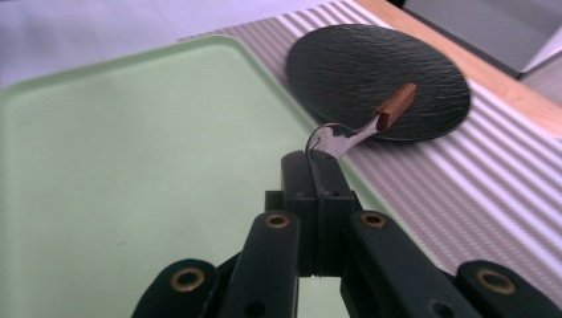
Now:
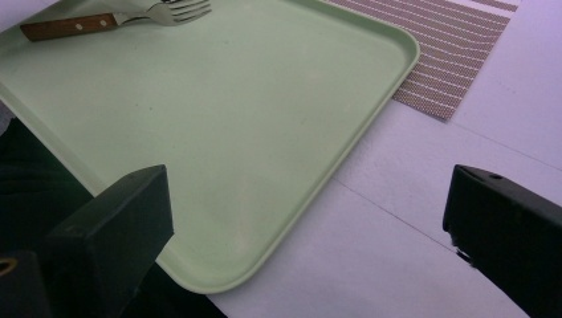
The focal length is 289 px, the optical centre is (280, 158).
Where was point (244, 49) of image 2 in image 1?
[255, 203]
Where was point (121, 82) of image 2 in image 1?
[112, 188]
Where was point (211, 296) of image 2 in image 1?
out of view
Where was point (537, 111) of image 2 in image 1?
out of view
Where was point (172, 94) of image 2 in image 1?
[153, 233]
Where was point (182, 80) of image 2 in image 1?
[172, 215]
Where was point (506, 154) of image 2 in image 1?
out of view
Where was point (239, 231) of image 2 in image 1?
out of view
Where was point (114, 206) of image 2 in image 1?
on the gripper
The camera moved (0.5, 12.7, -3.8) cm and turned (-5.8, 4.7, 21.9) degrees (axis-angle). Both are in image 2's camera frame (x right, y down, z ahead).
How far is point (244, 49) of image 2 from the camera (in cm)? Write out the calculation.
Same point in image 1: (255, 203)
Lens distortion: small
With the camera's turn undone = (255, 203) rotated by (5.8, -4.7, -21.9) degrees = (245, 185)
Shift in y = 185 - 49 = 136 px
Pixels from centre = 185 - 158 = 27 px
Depth = (focal length × move down - pixels from centre × move ahead) / shift = (289 × 12.7 - 27 × (-3.8)) / 136 = (3670.3 - (-102.6)) / 136 = 3772.9 / 136 = 27.7 cm
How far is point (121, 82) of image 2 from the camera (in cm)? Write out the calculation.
Same point in image 1: (112, 188)
Lens distortion: small
With the camera's turn undone = (112, 188) rotated by (5.8, -4.7, -21.9) degrees = (101, 227)
Shift in y = 227 - 82 = 145 px
Pixels from centre = 227 - 158 = 69 px
Depth = (focal length × move down - pixels from centre × move ahead) / shift = (289 × 12.7 - 69 × (-3.8)) / 145 = (3670.3 - (-262.2)) / 145 = 3932.5 / 145 = 27.1 cm
